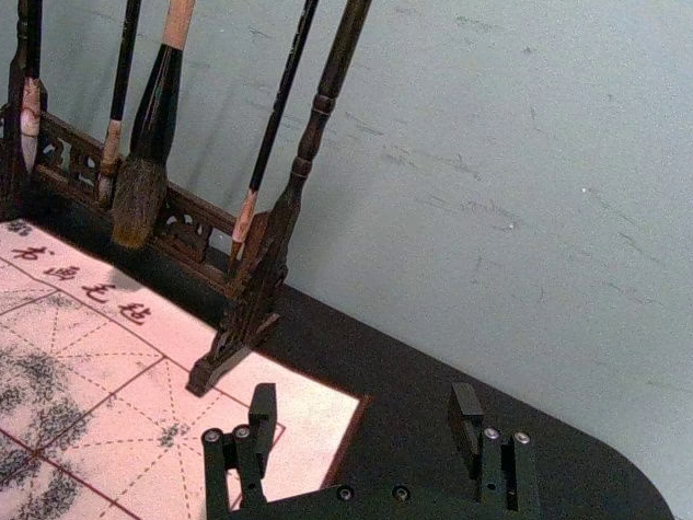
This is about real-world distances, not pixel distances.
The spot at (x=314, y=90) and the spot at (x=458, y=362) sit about 292 millimetres from each other.
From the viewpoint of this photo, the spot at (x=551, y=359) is 400 millimetres away.
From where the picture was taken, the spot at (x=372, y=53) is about 363 millimetres away.
